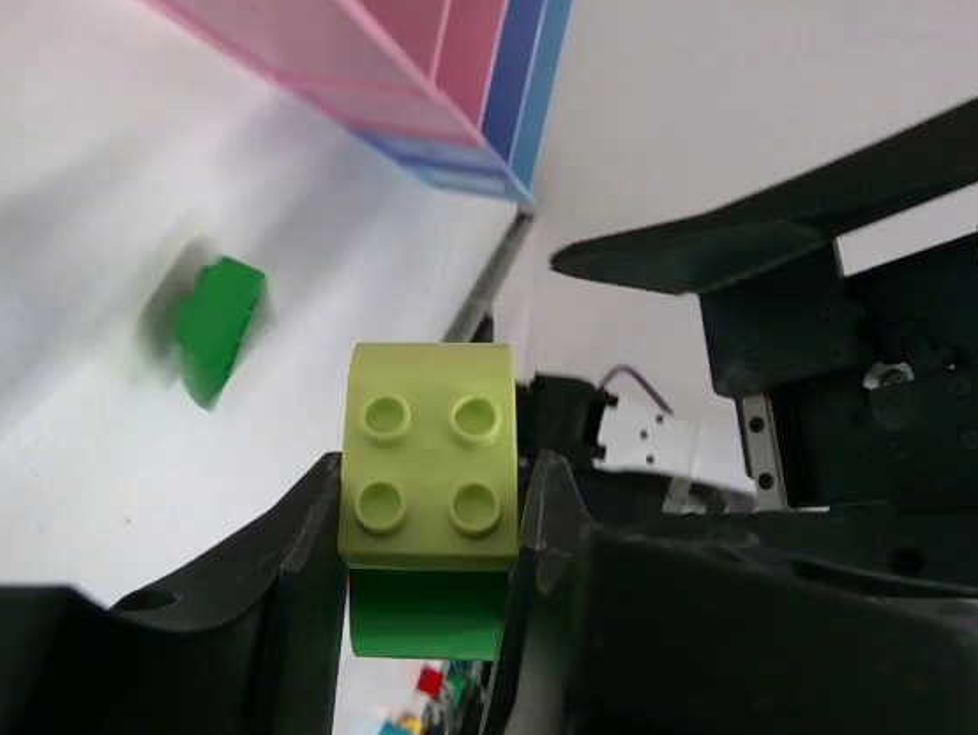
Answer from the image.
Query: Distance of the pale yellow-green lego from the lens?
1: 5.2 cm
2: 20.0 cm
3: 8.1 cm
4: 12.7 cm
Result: 4
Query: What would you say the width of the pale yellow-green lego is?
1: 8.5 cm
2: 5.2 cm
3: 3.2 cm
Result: 3
